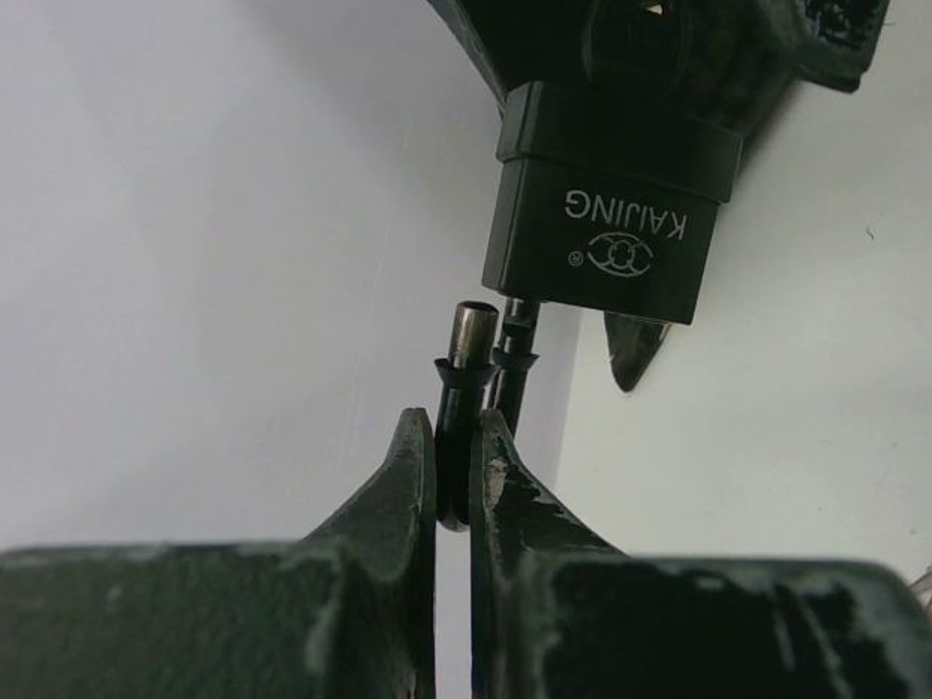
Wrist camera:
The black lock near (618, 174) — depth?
14.7 cm
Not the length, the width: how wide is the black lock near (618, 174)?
5.1 cm
